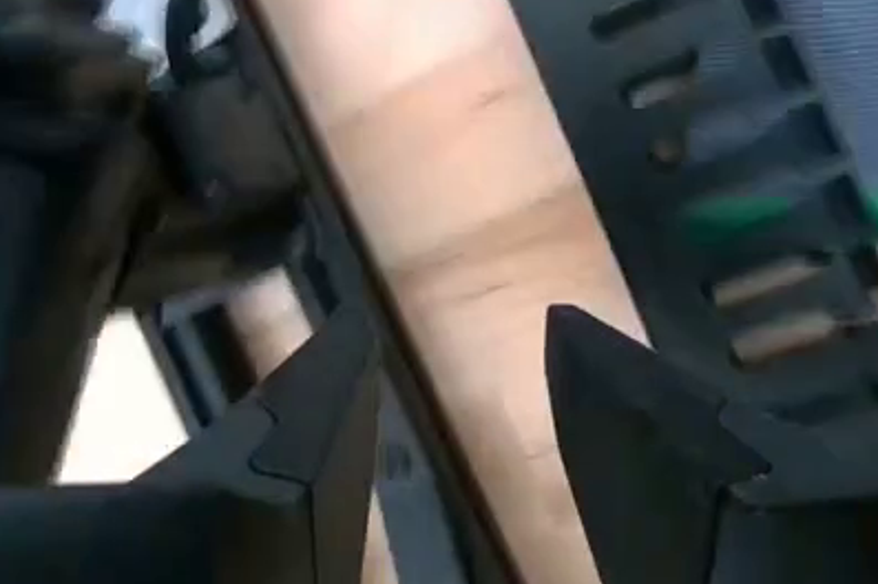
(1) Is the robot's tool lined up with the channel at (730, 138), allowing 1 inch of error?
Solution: No
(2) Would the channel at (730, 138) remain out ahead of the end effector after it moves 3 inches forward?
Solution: No
